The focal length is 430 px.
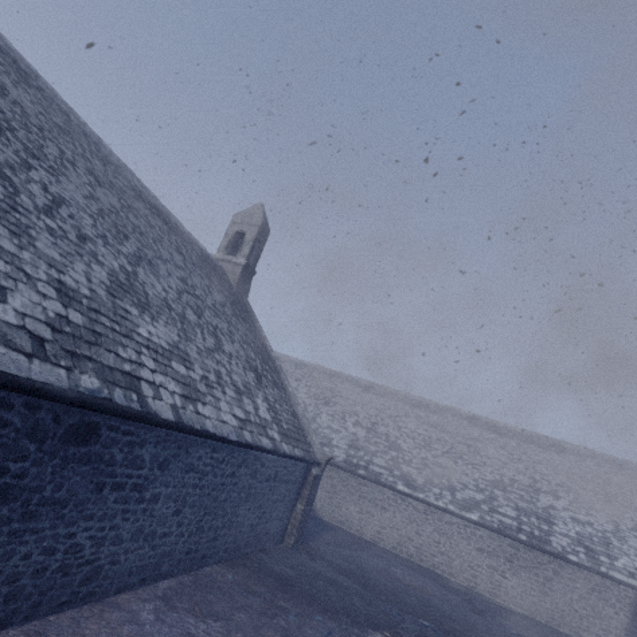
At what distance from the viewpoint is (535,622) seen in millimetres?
20402

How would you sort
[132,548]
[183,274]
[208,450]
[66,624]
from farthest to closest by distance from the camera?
[183,274] → [208,450] → [132,548] → [66,624]

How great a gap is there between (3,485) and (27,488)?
35cm

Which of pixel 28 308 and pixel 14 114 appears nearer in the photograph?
pixel 28 308

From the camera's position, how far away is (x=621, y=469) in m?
27.6

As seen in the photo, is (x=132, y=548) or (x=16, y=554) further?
(x=132, y=548)

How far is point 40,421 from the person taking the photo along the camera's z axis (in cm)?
496

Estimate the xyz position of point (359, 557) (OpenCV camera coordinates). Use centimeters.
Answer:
(152, 962, 1858)

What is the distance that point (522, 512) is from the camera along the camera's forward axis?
23665 mm

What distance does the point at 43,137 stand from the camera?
26.7ft

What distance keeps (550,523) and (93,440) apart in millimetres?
24039

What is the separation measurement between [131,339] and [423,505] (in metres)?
20.7

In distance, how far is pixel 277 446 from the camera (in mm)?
12440

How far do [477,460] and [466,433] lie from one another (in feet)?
8.15

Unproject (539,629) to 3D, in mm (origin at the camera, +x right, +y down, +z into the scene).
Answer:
(8711, 12396, 19325)

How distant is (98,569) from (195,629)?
195cm

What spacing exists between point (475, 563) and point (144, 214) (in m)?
21.9

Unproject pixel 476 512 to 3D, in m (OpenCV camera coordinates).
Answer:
(7.73, 9.62, 23.32)

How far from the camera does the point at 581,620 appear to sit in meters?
21.0

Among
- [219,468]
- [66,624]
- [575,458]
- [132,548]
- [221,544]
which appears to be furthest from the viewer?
[575,458]

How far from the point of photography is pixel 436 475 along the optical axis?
83.3ft

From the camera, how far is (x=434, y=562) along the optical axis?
2279cm

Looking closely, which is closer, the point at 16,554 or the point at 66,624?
the point at 16,554
